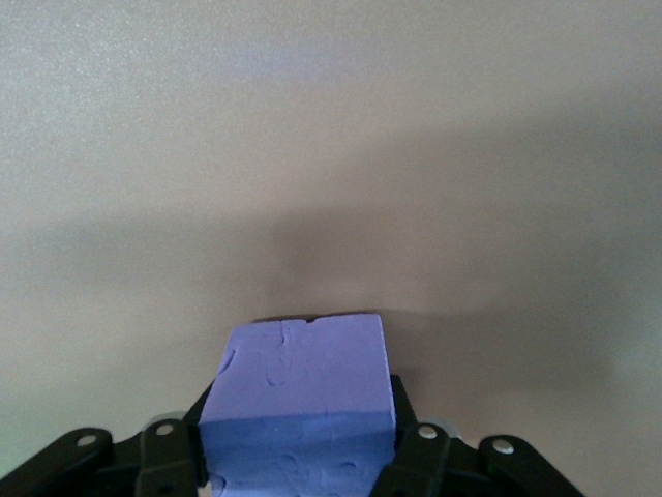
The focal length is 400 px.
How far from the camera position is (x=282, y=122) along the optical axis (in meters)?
0.14

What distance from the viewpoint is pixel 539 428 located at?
0.611 ft

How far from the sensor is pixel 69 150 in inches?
5.76

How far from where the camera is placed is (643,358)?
0.563 ft

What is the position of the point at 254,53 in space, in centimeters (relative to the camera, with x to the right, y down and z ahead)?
(-2.7, -6.7, 13.3)

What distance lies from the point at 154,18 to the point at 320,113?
62mm

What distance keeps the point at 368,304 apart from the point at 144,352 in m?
0.10

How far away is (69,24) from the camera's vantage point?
0.13 metres

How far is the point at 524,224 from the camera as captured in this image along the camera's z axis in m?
0.15

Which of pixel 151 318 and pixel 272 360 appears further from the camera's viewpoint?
pixel 151 318

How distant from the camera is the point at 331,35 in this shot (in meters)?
0.13

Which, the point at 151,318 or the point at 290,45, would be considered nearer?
the point at 290,45

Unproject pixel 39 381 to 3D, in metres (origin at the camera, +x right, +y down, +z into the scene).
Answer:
(-0.135, 0.059, 0.182)

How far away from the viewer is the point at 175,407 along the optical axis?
0.613 feet

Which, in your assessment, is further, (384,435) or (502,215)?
(502,215)

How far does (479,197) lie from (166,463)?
0.13 metres

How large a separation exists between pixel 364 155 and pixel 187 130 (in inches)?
2.52

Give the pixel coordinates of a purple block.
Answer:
(298, 393)
